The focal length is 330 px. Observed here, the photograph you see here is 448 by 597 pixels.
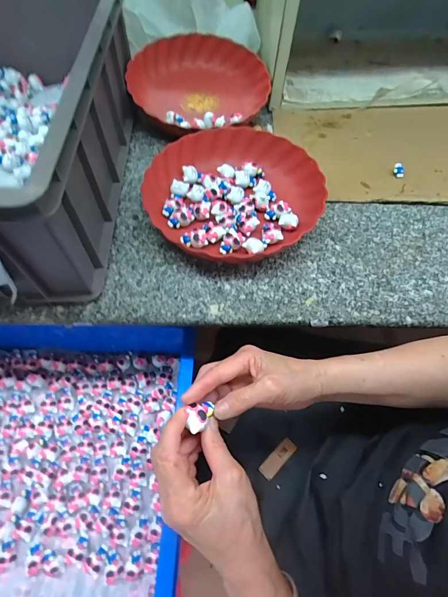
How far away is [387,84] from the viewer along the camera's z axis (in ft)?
2.008

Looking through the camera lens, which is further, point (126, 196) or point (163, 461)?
point (126, 196)

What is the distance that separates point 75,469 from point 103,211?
0.376m

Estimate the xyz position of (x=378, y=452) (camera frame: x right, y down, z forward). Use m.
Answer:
(0.184, 0.183, 0.387)

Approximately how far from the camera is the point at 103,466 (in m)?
0.483

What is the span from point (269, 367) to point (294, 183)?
30.3 centimetres

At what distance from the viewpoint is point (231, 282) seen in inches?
16.51

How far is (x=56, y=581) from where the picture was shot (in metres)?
0.431

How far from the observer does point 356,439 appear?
1.374 feet

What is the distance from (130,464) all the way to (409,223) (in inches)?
21.43

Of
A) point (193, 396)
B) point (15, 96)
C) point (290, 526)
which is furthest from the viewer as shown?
point (15, 96)

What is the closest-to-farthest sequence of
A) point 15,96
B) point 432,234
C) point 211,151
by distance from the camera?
point 432,234, point 211,151, point 15,96

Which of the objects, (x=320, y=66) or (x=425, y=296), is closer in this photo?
(x=425, y=296)

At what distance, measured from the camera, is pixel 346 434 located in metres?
0.429

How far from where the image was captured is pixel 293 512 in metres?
0.392

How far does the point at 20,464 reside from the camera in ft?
1.579

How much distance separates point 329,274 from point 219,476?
10.91 inches

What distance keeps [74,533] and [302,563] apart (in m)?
0.305

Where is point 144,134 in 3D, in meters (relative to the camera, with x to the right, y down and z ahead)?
(-0.143, -0.296, 0.585)

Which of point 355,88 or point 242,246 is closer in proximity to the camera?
point 242,246

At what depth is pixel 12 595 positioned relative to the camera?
0.423 meters

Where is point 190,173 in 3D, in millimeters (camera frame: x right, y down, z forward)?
(-50, -190, 493)

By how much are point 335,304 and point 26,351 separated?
0.522 metres
